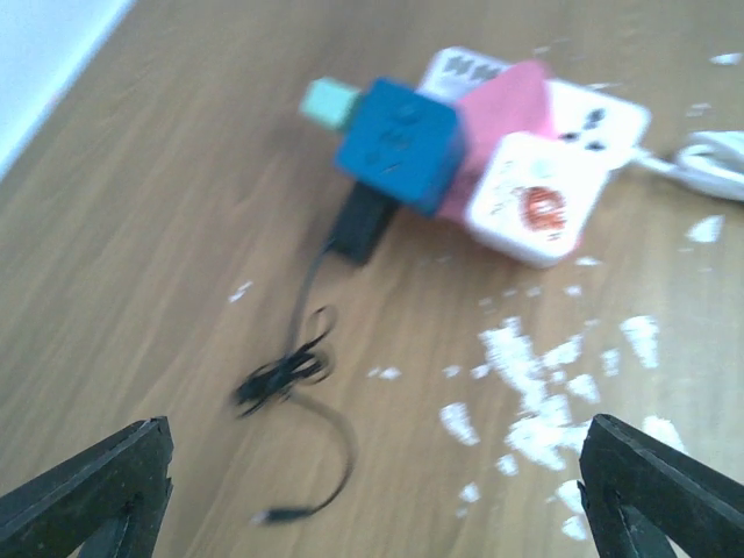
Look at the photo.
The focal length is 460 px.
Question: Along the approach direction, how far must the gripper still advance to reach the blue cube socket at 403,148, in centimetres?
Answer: The blue cube socket at 403,148: 19.7 centimetres.

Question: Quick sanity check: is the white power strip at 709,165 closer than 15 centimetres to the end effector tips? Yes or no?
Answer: No

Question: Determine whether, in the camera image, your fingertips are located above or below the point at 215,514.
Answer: The fingertips appear above the point at 215,514 in the camera image.

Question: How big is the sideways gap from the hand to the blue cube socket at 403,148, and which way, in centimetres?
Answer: It's 1.8 centimetres to the right.

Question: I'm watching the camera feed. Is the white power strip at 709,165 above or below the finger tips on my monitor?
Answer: In the image, the white power strip at 709,165 is above the finger tips.

